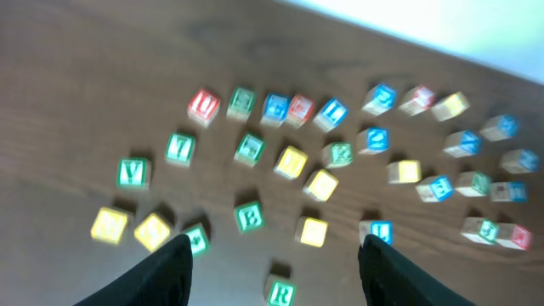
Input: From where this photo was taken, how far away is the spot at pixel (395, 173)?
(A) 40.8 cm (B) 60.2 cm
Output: A
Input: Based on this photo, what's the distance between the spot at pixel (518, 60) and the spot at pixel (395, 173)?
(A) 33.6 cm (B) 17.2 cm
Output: A
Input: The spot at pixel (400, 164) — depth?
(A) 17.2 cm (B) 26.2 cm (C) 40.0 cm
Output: C
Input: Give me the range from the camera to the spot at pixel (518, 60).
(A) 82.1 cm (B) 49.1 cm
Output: B
